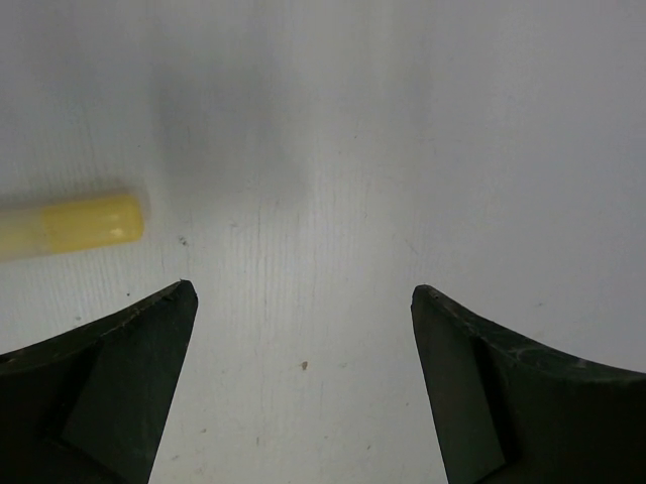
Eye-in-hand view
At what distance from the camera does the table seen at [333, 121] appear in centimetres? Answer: 22.1 cm
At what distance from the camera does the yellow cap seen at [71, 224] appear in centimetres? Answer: 18.2 cm
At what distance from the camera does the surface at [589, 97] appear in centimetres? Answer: 26.6 cm
